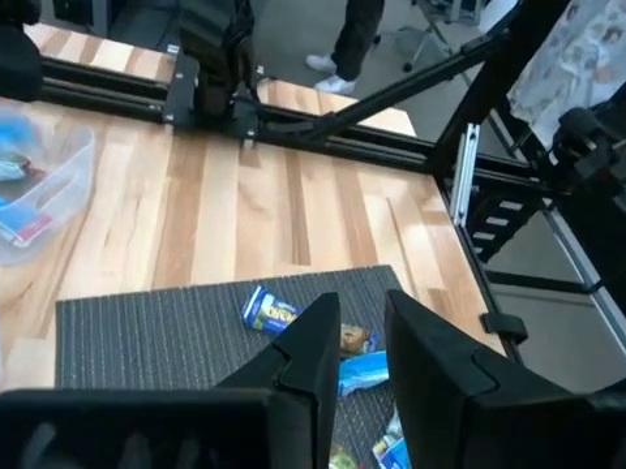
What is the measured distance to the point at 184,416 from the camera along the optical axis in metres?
0.04

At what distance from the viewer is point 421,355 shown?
2.89 inches

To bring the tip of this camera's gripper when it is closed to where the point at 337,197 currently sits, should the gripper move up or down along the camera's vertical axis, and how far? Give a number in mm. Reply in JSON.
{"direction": "up", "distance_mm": 71}

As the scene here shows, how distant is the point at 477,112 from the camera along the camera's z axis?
2.001 feet

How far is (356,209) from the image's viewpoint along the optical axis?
1.902ft

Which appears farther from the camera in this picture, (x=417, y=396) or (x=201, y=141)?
(x=201, y=141)

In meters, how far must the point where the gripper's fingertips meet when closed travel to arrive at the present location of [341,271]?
0.39

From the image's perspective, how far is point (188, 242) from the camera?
46.1 cm

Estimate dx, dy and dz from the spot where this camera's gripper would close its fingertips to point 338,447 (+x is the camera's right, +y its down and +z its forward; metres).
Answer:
(0.008, 0.163, 0.249)

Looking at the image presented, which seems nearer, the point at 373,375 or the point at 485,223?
the point at 373,375

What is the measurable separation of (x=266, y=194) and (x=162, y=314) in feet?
0.69

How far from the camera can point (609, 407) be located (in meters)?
0.03

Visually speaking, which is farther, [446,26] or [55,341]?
[446,26]

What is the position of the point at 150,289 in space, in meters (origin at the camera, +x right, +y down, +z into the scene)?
(-0.156, 0.053, 0.410)

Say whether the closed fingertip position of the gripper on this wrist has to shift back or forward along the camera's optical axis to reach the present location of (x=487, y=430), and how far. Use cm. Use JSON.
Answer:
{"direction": "back", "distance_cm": 5.7}

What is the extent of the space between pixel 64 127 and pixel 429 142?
0.54 meters

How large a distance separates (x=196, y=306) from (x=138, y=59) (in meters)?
0.44

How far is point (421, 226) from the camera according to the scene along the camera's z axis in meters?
0.60

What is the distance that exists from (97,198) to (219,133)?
191mm

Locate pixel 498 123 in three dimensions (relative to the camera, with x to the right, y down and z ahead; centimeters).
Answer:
(127.2, -76.2, 284.2)

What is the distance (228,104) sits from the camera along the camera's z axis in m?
0.58

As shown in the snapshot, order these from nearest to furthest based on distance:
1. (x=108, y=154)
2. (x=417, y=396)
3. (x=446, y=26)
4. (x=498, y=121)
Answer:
(x=417, y=396) → (x=108, y=154) → (x=498, y=121) → (x=446, y=26)

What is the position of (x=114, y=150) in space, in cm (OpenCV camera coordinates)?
(-24.1, -10.2, 51.9)

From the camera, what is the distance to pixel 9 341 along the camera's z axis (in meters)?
0.34

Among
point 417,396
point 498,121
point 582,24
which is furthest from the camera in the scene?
point 498,121

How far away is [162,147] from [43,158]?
0.13 m

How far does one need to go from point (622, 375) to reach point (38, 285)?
2150mm
